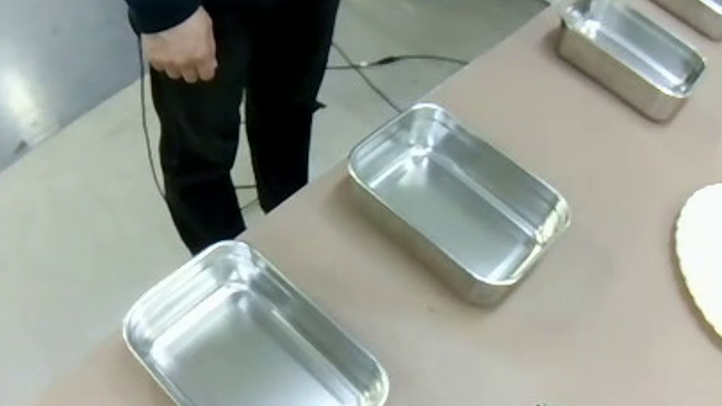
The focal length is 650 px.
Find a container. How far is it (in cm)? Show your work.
Position in the image: (478, 218)
Opposite edges: (376, 131), (534, 264)
Size in the image = sqrt((534 - 376)**2 + (264 - 131)**2) = 207 px
True size ~ 18.8 cm
Distance = focal length * true size / size in the image = 650 * 18.8 / 207 = 59.0 cm
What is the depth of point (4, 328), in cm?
150.7
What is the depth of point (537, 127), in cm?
66.1
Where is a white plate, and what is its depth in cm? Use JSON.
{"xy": [719, 214], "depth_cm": 59.5}
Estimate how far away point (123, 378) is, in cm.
51.1
